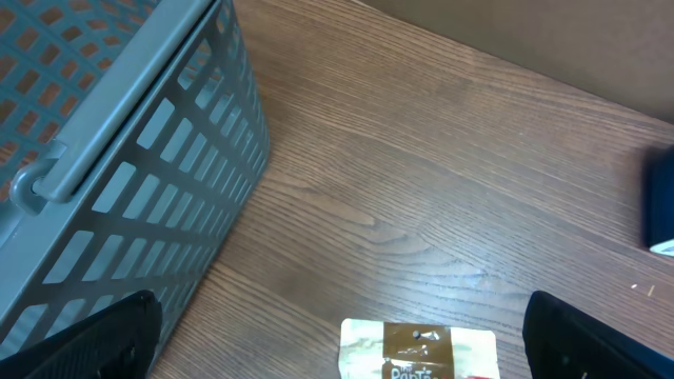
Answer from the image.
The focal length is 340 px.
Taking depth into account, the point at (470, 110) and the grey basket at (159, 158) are 36 cm apart.
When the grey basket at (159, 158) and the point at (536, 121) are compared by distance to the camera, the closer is the grey basket at (159, 158).
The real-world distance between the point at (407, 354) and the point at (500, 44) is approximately 38 cm.
